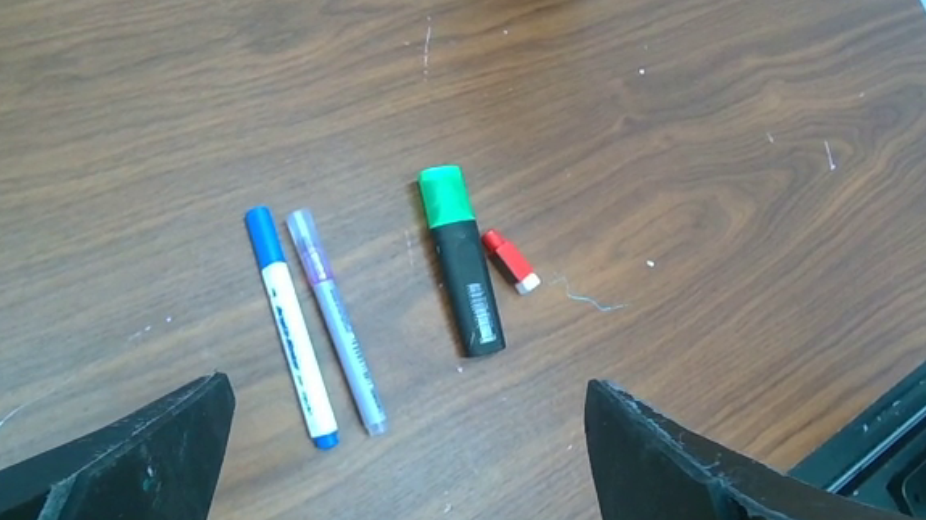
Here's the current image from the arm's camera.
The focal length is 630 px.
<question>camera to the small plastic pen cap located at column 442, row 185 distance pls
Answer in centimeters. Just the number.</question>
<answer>34.2</answer>
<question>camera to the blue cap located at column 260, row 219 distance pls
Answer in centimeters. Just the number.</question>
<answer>31.1</answer>
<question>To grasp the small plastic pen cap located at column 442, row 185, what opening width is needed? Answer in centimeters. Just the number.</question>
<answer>2.4</answer>
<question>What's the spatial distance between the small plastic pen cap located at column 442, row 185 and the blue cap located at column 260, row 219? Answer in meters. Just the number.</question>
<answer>0.098</answer>
